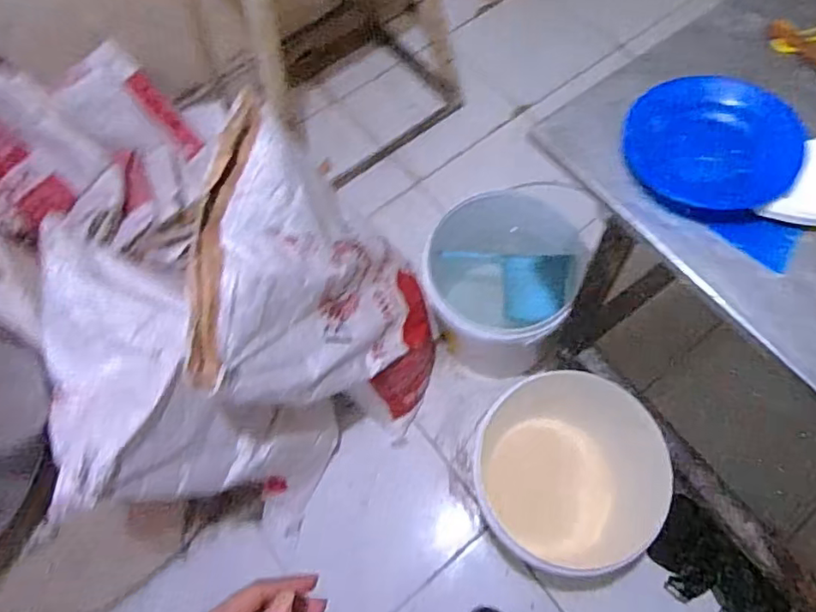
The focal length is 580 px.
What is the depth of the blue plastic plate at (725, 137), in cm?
57.1
